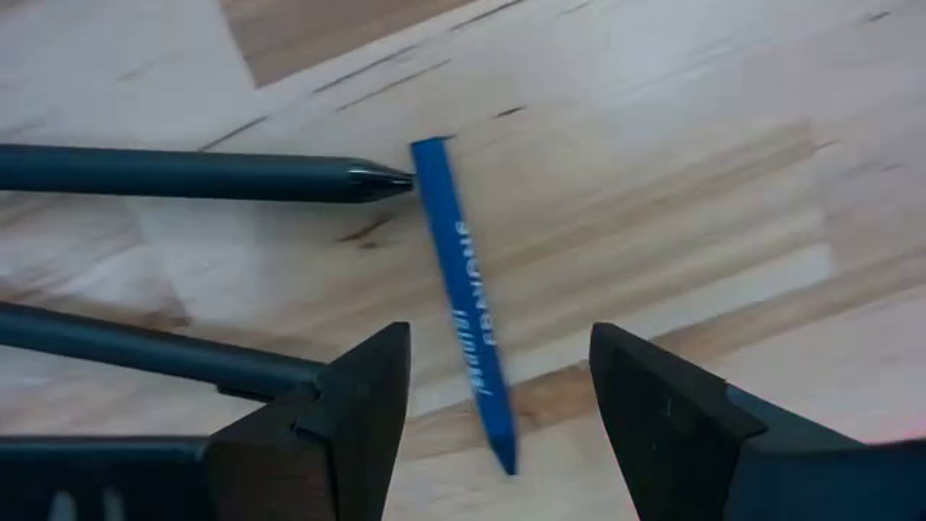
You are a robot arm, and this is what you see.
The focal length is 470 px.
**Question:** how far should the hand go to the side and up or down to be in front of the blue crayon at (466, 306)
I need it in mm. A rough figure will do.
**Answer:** 10 to the left and 8 up

